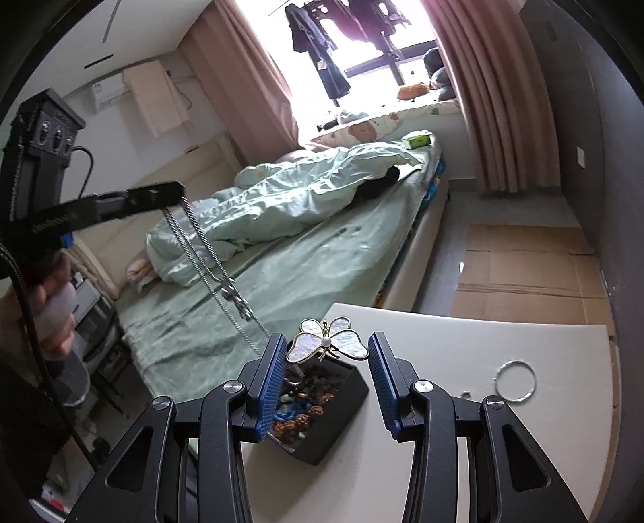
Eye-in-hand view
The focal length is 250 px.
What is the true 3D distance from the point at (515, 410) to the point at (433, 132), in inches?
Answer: ~65.0 inches
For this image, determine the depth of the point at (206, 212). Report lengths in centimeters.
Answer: ~124.9 centimeters
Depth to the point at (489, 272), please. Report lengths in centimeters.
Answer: ~87.7 centimeters
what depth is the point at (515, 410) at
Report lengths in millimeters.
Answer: ~170 millimeters
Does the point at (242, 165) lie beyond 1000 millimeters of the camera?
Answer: yes
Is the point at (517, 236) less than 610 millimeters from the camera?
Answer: no
